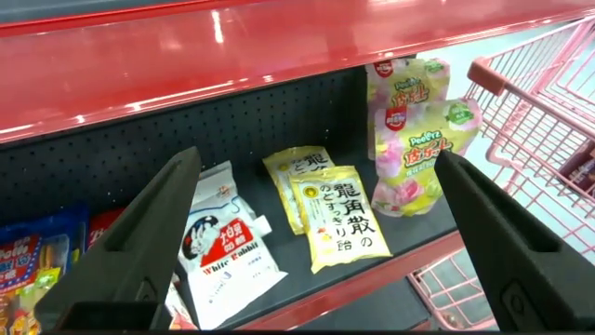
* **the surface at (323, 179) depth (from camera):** 571 millimeters.
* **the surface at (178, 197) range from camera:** 103 millimeters.
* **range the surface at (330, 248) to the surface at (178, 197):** 405 millimeters.
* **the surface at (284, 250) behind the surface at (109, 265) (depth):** 425 millimeters.
